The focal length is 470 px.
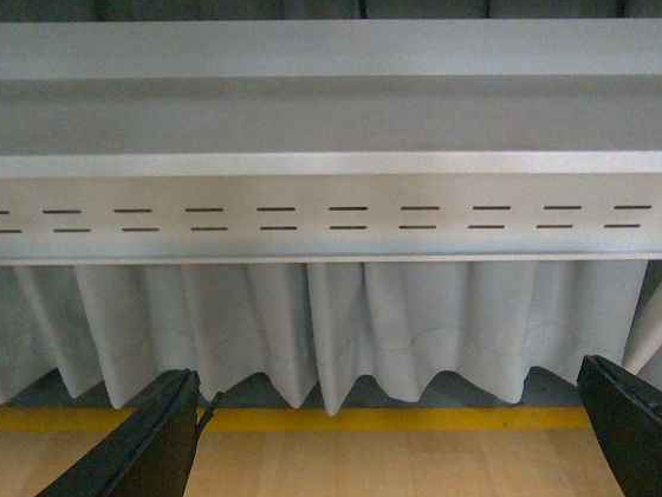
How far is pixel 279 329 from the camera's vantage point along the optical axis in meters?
0.696

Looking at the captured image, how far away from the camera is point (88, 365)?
0.750 meters

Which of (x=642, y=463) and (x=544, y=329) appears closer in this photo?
(x=642, y=463)

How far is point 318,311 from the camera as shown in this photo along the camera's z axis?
674 millimetres

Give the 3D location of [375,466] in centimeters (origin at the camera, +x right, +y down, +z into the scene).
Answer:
(7.0, 34.3, 72.4)

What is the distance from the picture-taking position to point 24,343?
0.765 metres

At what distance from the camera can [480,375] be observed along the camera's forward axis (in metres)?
0.756

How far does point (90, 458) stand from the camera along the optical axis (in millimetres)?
72

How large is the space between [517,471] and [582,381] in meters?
0.740

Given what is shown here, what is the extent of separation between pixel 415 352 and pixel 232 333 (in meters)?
0.304

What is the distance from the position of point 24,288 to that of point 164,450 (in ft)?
2.551

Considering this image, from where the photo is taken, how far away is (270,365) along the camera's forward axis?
2.381 ft

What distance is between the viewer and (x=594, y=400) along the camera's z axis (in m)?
0.093

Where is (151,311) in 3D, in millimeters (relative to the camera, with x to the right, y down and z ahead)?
(-292, 104, 765)

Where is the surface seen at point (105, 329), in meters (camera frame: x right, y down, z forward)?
(-0.338, 0.122, 0.701)

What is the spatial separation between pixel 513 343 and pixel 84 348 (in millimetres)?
704

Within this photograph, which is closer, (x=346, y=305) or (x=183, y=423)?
(x=183, y=423)

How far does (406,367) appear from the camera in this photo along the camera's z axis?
754 millimetres

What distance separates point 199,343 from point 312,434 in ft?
0.804

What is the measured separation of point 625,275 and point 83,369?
0.828 metres
